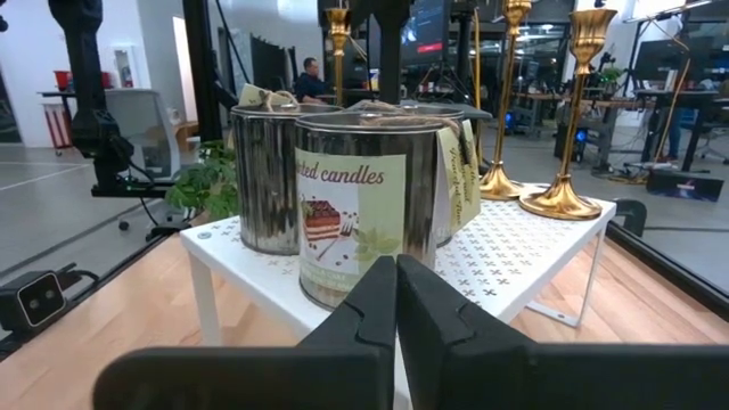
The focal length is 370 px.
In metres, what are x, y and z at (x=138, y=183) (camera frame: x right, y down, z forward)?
(-0.506, -0.051, 0.835)

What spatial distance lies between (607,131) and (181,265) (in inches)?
198.56

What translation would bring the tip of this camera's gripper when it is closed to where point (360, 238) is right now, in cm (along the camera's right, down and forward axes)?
(-1.1, -0.4, 5.3)

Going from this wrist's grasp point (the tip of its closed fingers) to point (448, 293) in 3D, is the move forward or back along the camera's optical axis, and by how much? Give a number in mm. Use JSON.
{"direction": "back", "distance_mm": 31}

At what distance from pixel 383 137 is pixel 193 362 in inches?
4.91

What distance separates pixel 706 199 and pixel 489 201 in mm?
4503

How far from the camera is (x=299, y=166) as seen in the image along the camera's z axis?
173mm

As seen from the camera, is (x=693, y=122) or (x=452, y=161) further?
(x=693, y=122)

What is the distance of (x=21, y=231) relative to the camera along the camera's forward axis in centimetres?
257.0

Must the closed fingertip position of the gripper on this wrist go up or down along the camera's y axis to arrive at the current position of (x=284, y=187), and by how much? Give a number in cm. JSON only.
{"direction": "up", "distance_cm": 3.0}

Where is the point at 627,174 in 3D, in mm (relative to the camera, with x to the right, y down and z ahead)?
(2805, -334, 3861)

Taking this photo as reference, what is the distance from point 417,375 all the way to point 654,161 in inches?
182.87

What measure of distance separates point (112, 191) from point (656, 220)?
3749 mm

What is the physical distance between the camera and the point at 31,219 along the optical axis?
2804 millimetres

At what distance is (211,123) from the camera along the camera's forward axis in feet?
2.412

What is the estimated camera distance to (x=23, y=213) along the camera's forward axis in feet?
9.537

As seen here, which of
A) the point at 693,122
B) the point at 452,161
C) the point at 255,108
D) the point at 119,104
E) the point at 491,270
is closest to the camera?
the point at 452,161

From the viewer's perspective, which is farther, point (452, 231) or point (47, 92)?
point (47, 92)

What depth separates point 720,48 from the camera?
3.338 meters

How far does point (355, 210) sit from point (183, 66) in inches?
216.05

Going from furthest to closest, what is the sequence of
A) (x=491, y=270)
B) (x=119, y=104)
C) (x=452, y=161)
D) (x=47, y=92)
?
(x=47, y=92), (x=119, y=104), (x=491, y=270), (x=452, y=161)

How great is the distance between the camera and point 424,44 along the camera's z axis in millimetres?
1099

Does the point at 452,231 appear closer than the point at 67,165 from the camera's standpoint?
Yes

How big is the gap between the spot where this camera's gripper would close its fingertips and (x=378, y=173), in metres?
0.055

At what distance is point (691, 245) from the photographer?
260.0 centimetres

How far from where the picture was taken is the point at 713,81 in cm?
345.9

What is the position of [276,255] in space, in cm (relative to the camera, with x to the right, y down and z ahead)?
(-5.4, 3.1, 23.7)
